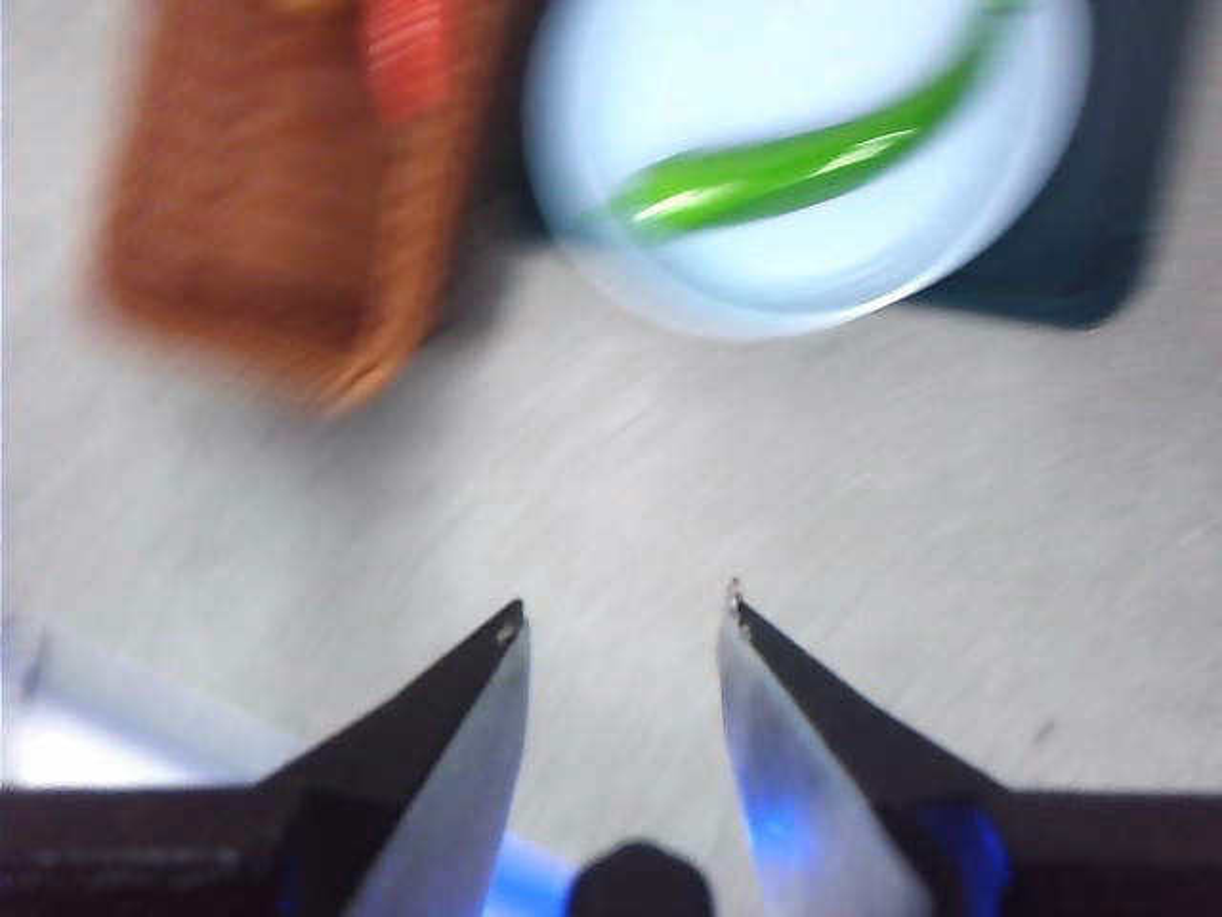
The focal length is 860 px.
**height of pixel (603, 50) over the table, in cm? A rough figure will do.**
Measured up from the table, pixel (603, 50) is at 2 centimetres.

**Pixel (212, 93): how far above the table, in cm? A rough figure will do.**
Measured up from the table, pixel (212, 93) is at 3 centimetres.

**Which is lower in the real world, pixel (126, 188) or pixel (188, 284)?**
The one that's lower is pixel (188, 284).

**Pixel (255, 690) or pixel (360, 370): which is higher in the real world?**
The one that's higher is pixel (360, 370).

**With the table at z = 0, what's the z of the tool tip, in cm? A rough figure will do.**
The fingertips are 24 centimetres off the table.

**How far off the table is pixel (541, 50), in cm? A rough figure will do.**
Measured up from the table, pixel (541, 50) is at 0 centimetres.

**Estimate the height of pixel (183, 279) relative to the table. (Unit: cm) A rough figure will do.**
Relative to the table, the height of pixel (183, 279) is 2 centimetres.

